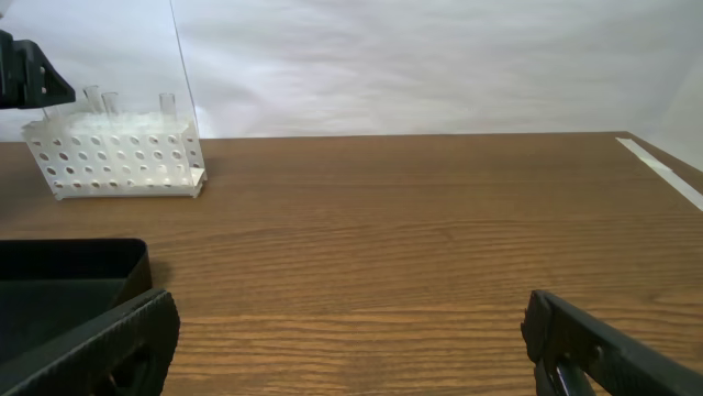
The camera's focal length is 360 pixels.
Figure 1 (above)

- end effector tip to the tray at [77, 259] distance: 34 cm
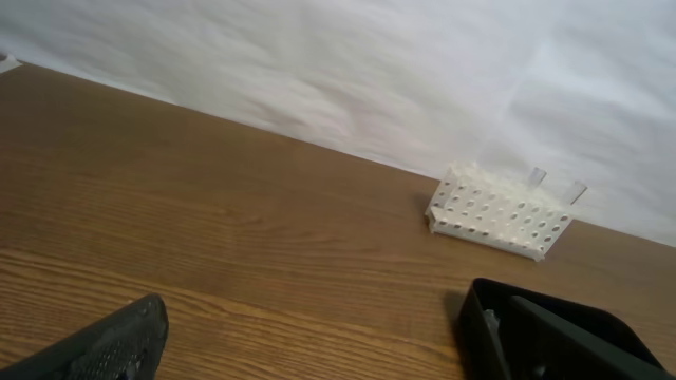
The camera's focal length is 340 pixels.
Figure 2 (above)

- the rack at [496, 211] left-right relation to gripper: right
